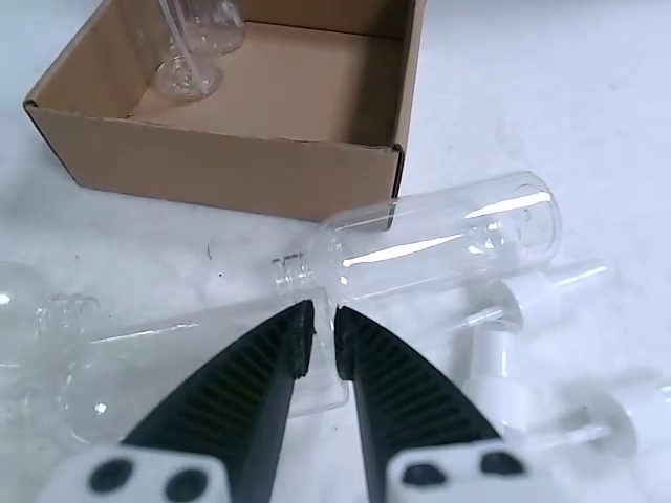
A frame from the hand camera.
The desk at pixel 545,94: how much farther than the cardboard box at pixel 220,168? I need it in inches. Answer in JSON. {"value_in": 3.2}
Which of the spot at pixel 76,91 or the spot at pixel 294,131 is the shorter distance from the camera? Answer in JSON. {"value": "spot at pixel 76,91"}
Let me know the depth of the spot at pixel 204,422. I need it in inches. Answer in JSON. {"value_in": 3.5}
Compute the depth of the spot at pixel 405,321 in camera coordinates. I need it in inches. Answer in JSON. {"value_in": 7.6}
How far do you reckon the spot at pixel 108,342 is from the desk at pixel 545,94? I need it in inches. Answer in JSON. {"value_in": 10.2}
